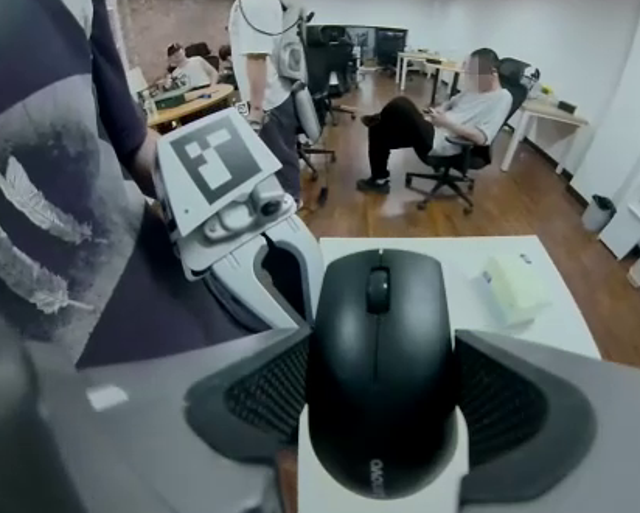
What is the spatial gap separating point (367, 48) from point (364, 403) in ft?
26.884

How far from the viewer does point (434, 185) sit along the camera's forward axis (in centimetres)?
187.2

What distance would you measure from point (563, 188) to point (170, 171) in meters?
3.216

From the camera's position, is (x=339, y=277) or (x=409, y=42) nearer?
(x=339, y=277)

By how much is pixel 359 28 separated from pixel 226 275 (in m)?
8.094

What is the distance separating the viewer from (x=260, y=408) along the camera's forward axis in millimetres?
86

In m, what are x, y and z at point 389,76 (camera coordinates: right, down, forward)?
(1.680, -4.989, 5.157)

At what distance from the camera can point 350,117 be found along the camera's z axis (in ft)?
10.169

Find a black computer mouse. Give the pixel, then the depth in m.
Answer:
(378, 362), 0.097 m

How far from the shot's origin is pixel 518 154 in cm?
214.2

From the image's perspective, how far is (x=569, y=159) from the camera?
158.5cm

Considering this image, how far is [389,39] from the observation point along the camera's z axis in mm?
4950

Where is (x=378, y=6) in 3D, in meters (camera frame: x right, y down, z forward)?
(1.106, -6.743, 4.124)

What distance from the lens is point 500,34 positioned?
204.2cm

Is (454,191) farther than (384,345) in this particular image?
Yes

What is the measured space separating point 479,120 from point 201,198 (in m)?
1.619

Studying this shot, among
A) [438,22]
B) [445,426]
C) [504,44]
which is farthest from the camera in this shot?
[438,22]

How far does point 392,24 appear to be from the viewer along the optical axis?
442.5 cm
